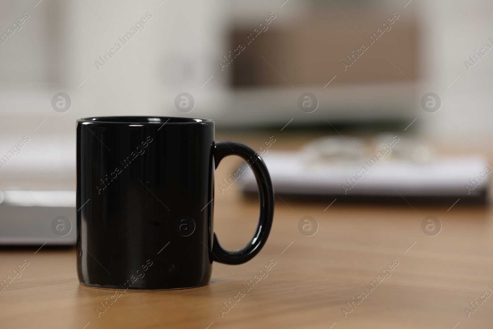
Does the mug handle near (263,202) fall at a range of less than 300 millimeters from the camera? nope
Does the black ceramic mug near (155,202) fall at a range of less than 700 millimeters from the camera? yep
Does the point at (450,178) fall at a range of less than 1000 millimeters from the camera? yep
